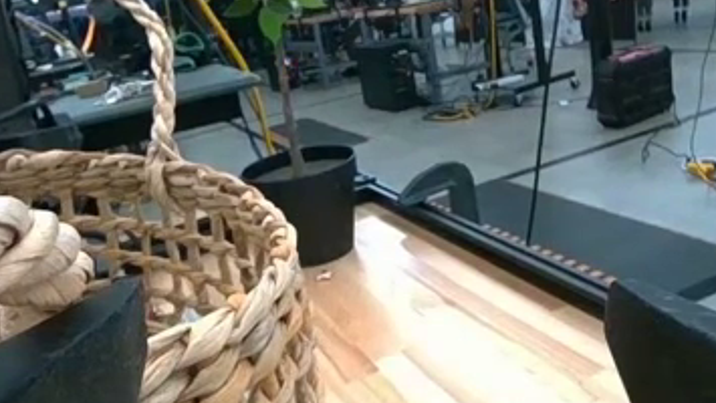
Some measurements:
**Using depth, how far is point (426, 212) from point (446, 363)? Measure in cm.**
About 27.8cm.

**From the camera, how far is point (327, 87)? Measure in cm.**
664.3cm.

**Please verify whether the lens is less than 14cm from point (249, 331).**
No.

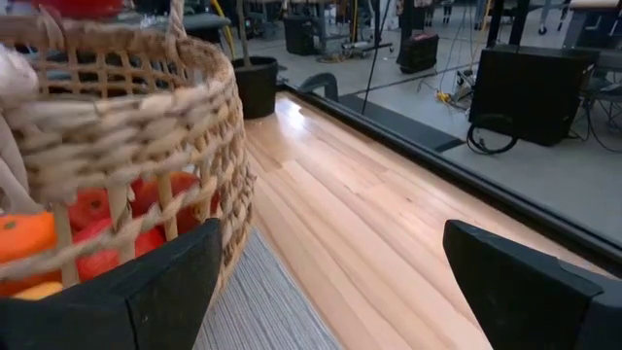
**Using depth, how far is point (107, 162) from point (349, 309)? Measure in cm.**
About 19.9cm.

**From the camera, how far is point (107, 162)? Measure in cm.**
12.0cm.

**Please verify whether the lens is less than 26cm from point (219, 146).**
Yes.

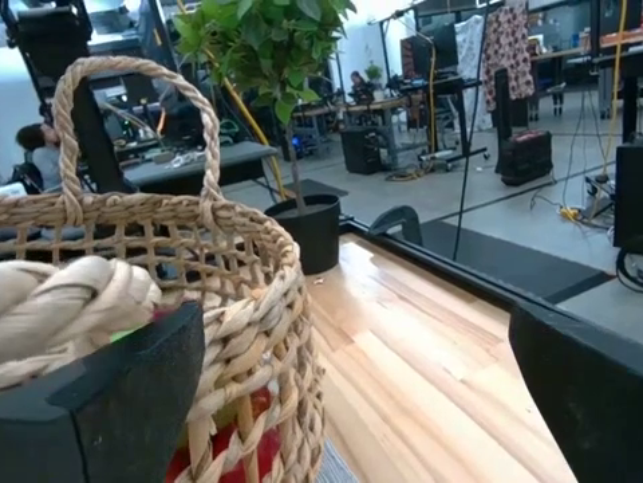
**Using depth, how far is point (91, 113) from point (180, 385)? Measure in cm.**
About 64.7cm.

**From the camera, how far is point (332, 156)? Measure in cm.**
653.5cm.

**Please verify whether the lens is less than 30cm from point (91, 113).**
No.

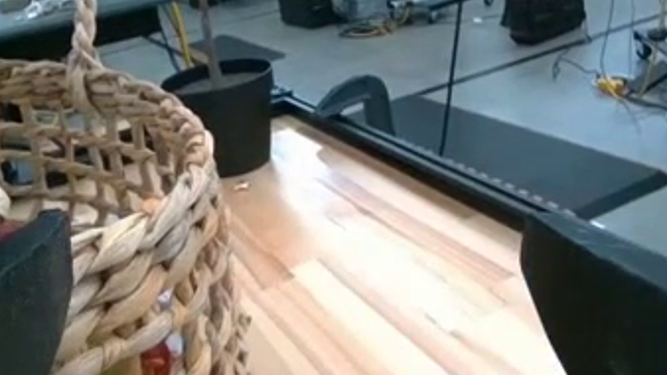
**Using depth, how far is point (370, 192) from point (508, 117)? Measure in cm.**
About 292.4cm.

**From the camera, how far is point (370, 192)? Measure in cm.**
56.8cm.

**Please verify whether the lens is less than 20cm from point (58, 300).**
Yes.

